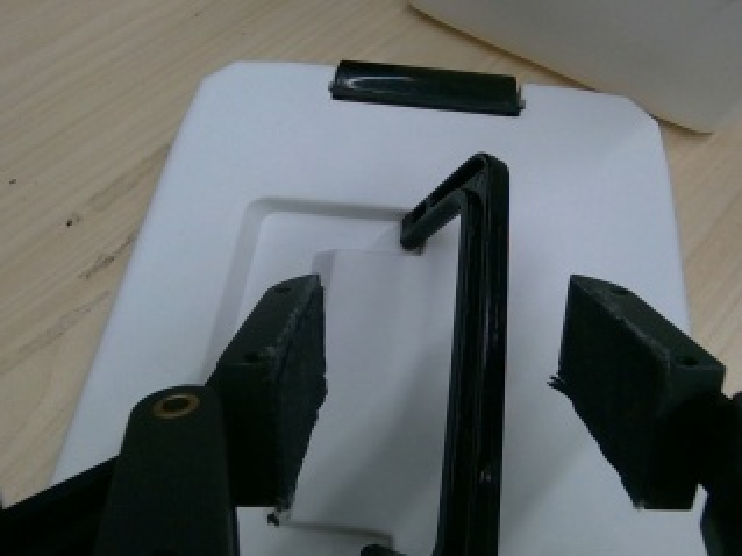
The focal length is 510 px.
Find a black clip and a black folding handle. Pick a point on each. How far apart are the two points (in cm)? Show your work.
Black clip: at (426, 89), depth ≈ 18.4 cm
Black folding handle: at (475, 350), depth ≈ 10.5 cm
Offset across the image ≈ 8.4 cm
Depth offset = 18.4 − 10.5 = 7.9 cm
Total distance = √(offset across the image² + depth offset²) = √(8.4² + 7.9²) = 11.5 cm
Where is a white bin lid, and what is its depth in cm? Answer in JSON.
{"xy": [257, 150], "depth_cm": 17.7}
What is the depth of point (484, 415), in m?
0.10
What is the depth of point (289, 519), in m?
0.13
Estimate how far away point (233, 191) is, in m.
0.17
